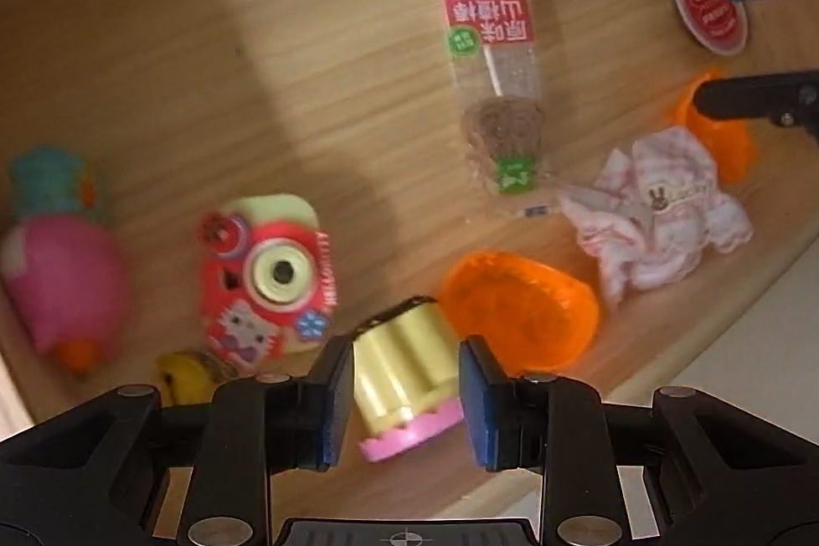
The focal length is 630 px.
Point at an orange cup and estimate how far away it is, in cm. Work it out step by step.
Position in the image: (519, 307)
Endpoints: (448, 274), (587, 351)
Apparent size = √((587 - 448)² + (351 - 274)²) = 159 px
Real size ≈ 5.9 cm
Distance from the camera = focal length · real size / apparent size = 630 · 5.9 / 159 = 23.4 cm
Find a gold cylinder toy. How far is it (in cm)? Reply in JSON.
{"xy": [402, 362], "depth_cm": 18.9}
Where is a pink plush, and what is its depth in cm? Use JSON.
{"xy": [64, 266], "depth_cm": 16.5}
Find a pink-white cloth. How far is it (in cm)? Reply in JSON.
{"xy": [653, 217], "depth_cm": 24.3}
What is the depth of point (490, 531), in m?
0.062
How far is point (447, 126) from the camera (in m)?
0.255
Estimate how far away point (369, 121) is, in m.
0.243
